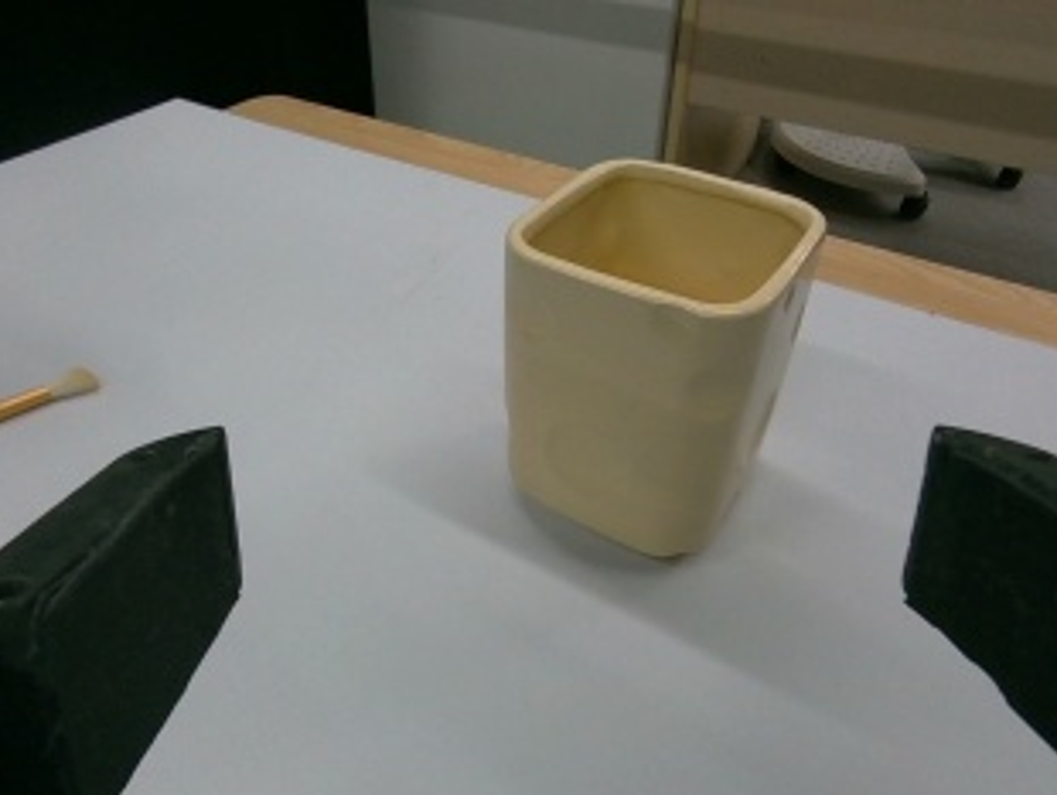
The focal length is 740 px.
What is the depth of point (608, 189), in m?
0.260
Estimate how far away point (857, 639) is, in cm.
23.7
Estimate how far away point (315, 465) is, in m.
0.299
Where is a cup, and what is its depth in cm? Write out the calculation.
Location: (663, 254)
Edge pixels: (593, 526), (682, 168)
Apparent size = sqrt((682 - 593)**2 + (526 - 168)**2) = 369 px
Actual size ~ 12.7 cm
Depth = focal length * actual size / apparent size = 740 * 12.7 / 369 = 25.5 cm
